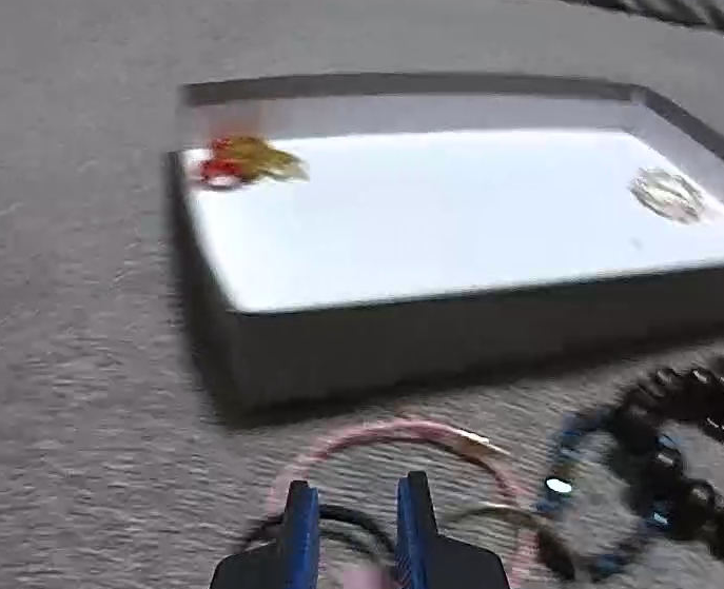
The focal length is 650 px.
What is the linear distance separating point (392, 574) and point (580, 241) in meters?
0.194

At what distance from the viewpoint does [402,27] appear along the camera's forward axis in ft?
1.793

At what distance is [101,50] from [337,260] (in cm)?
30.6

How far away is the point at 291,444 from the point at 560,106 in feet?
0.963

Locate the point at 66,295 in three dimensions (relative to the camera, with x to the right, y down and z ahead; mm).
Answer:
(-106, -1, 218)

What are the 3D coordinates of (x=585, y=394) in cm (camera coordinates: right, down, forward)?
(7.4, 3.2, 20.4)

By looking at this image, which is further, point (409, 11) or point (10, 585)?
point (409, 11)

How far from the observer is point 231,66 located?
419 mm

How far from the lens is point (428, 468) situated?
0.173m

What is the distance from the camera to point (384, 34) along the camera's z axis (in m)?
0.523

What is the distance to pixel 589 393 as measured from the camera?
0.669 ft

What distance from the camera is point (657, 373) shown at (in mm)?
200

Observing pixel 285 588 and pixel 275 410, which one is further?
pixel 275 410

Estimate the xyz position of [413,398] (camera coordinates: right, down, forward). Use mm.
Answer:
(16, 31, 193)

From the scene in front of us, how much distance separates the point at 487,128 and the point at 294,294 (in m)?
0.196

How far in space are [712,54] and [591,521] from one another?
2.571ft

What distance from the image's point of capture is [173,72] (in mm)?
404

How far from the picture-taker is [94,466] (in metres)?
0.160

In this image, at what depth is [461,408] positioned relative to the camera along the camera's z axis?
7.56 inches

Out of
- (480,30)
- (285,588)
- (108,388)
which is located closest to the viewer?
(285,588)

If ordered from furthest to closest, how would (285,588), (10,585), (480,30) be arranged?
(480,30)
(10,585)
(285,588)

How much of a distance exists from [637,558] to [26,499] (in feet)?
0.530

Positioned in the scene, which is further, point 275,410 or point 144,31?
point 144,31
